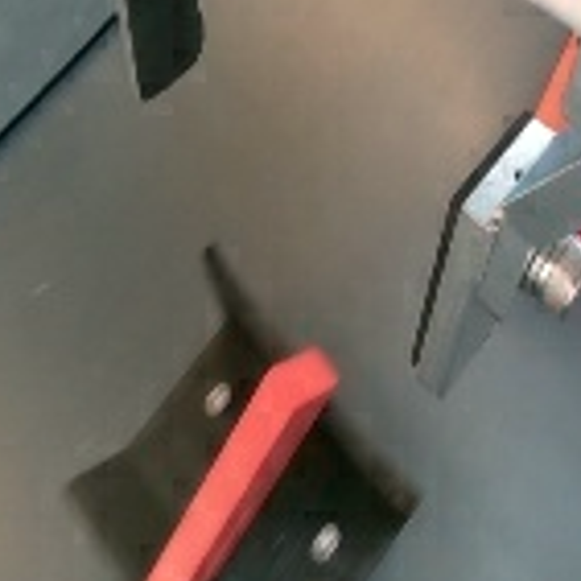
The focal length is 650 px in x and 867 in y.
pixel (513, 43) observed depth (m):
0.39
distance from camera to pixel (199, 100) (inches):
15
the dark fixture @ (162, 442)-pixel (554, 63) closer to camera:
dark fixture @ (162, 442)
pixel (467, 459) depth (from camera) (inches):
13
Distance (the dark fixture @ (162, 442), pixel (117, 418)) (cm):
3
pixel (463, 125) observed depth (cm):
37
